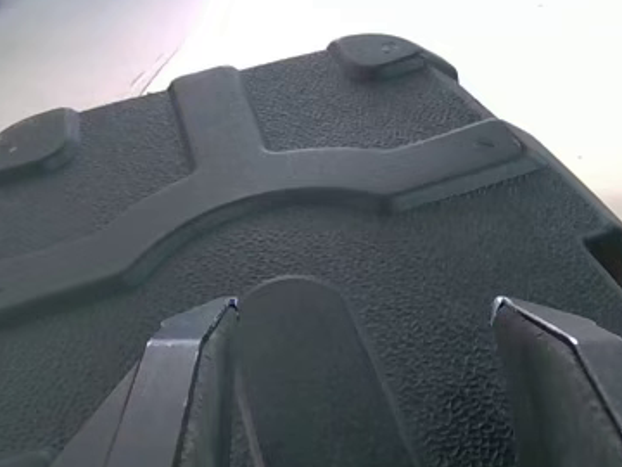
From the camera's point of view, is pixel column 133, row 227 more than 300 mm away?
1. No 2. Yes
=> 1
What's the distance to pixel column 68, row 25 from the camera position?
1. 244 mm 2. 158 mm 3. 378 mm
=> 3
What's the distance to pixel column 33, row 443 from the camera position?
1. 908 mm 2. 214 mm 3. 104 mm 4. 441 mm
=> 3
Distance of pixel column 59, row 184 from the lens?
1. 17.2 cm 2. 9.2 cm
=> 1
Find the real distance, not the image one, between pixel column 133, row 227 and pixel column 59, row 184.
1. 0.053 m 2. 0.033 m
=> 2
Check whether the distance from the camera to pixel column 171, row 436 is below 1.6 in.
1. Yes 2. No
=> 2
